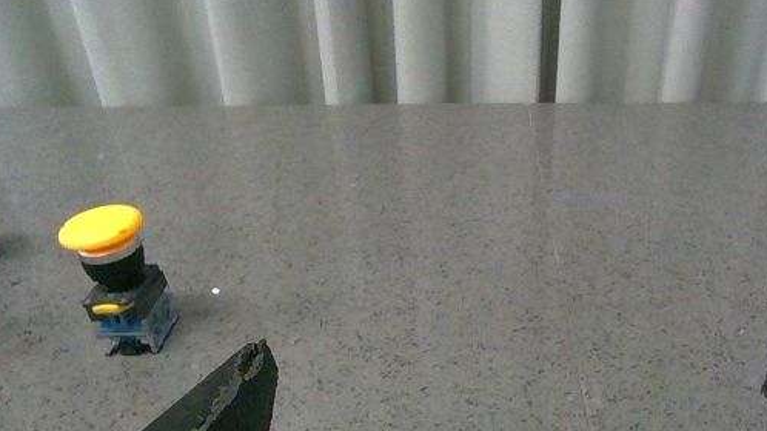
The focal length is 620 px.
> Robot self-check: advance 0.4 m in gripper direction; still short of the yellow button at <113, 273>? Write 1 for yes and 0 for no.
0
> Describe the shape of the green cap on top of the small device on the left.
The cap is yellow-orange rather than green, and it is round.
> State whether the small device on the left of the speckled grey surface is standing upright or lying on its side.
It is standing upright.
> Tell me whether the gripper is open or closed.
It is open.
